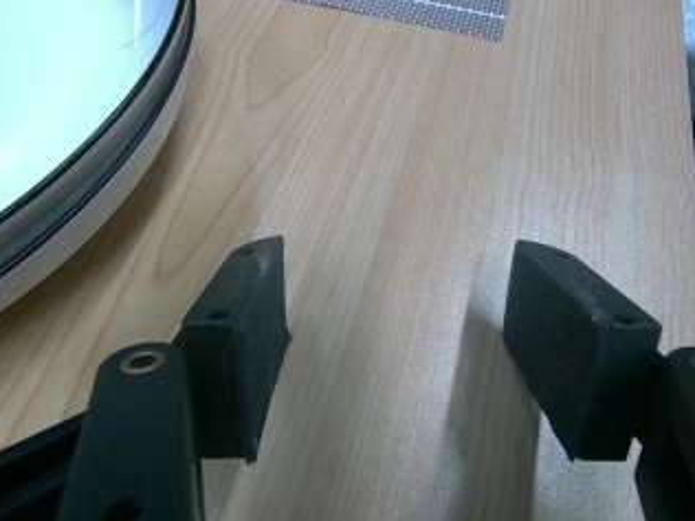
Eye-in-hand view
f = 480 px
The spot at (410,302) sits 4.4 in from the camera.
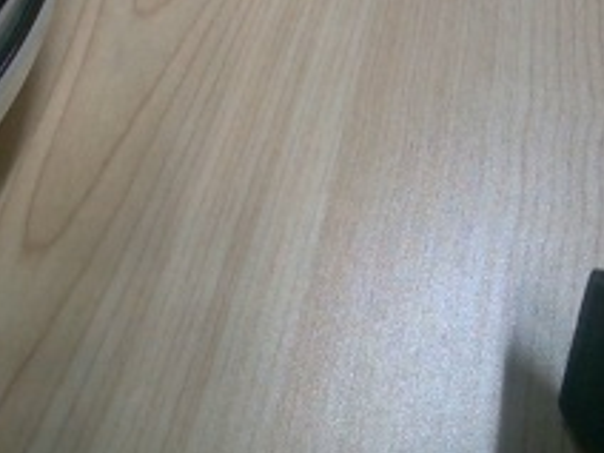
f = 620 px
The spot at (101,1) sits 5.2 in from the camera.
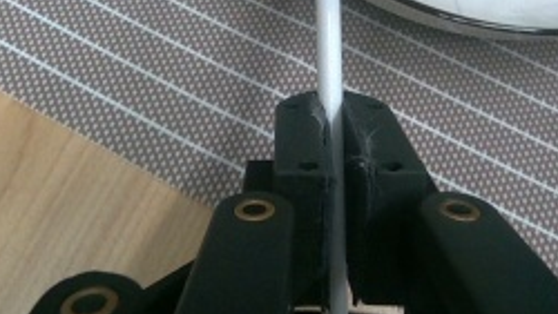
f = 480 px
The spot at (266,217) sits 2.9 in from the camera.
